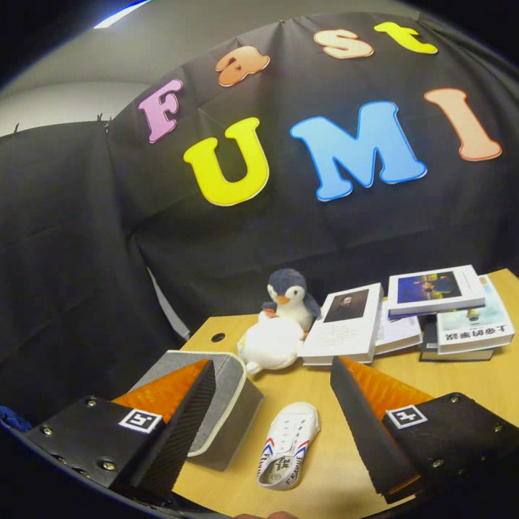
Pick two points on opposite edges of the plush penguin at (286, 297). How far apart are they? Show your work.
Actual size ≈ 13.9 cm
Edges: (269, 293), (319, 305)
Size in the image = √((319 − 269)² + (305 − 293)²) = 51 px
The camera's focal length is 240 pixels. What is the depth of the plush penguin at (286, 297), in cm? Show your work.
Depth = focal length × actual size ÷ size in the image = 240 × 13.9 ÷ 51 = 65.4 cm
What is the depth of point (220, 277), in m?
1.00
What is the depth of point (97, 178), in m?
0.92
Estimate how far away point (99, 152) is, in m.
0.91
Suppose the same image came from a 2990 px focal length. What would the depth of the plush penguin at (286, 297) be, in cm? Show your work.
Depth = focal length × actual size ÷ size in the image = 2990 × 13.9 ÷ 51 = 814.9 cm
